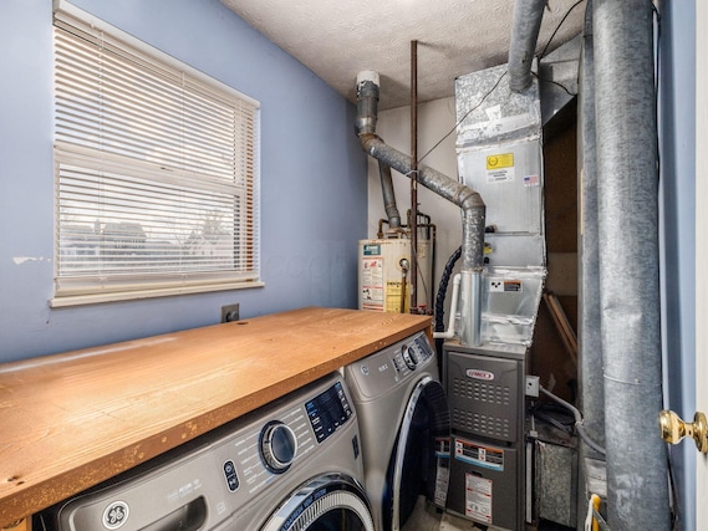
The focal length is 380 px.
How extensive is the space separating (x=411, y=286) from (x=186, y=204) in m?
1.41

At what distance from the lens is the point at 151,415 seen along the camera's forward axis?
0.68 m

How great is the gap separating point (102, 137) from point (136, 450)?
1190mm

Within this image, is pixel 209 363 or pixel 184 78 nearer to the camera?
pixel 209 363

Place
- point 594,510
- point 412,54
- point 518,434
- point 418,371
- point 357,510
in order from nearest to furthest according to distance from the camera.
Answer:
point 357,510 → point 594,510 → point 418,371 → point 518,434 → point 412,54

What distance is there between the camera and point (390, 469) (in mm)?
1194

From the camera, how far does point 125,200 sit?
1.40 meters

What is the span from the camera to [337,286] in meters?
2.66

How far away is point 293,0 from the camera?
1.77 meters

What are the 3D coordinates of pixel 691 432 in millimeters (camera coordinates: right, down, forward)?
(523, 259, 601)

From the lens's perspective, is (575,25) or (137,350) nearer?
(137,350)

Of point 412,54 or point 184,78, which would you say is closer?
point 184,78

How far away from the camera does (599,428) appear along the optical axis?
1524 mm

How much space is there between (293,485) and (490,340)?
4.94ft

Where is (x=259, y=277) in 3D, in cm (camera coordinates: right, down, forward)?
(-51, 7, 199)

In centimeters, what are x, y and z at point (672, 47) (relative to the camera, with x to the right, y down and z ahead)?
(76, -52, 92)

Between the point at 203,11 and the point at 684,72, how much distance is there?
179 centimetres

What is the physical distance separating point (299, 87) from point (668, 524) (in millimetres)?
2487

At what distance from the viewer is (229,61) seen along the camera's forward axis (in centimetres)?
182

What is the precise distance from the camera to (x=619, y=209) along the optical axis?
98 cm

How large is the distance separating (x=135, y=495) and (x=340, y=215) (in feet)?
7.51

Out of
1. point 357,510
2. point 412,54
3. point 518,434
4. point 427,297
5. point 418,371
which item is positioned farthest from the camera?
point 427,297

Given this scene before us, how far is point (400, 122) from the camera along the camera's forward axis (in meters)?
3.09
